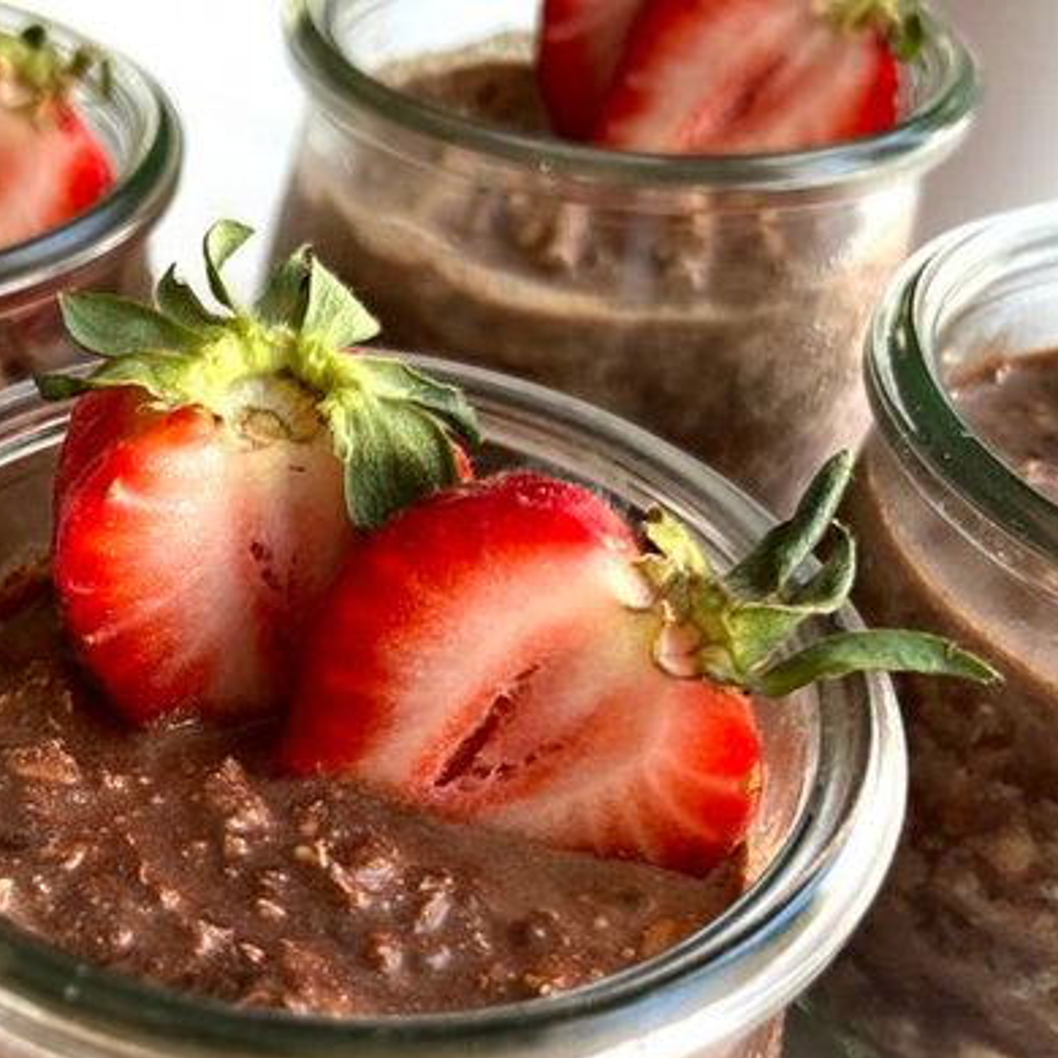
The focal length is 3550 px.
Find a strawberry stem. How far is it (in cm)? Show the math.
Pixel: (280, 373)
Edge pixels: (63, 297), (476, 438)
Apparent size = √((476 - 63)² + (438 - 297)²) = 436 px
Physical size ≈ 3.5 cm
Distance = focal length × physical size / apparent size = 3550 × 3.5 / 436 = 28.5 cm
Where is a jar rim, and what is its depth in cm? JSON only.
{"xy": [280, 1040], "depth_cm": 25.0}
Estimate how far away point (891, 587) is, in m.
0.316
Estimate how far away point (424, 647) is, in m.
0.283
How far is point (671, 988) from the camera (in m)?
0.258
